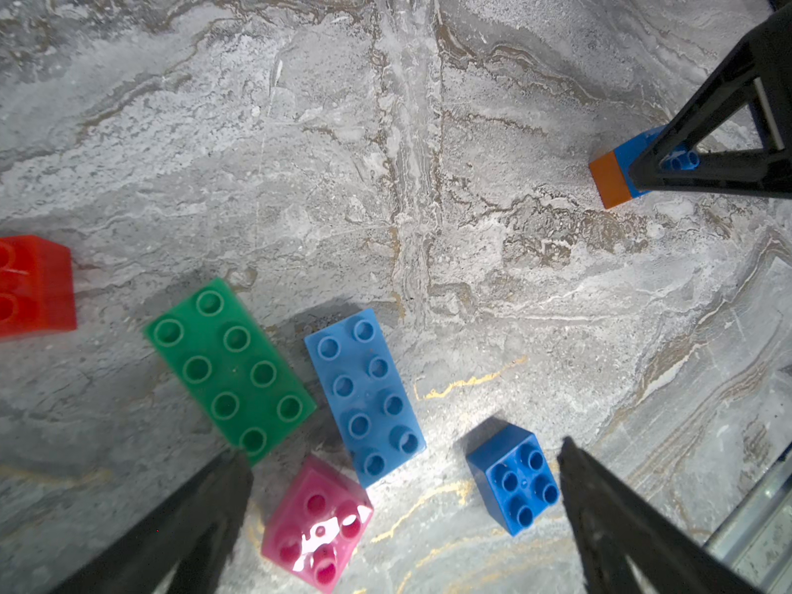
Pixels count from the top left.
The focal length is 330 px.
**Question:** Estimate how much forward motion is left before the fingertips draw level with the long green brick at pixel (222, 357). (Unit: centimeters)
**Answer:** Close to 3.9 cm.

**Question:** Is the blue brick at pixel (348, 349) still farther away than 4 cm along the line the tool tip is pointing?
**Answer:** yes

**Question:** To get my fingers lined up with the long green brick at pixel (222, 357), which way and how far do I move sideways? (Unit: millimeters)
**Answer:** Looks like 70 mm to the left.

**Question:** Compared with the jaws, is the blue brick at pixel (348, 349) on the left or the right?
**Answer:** Left, judging by the image.

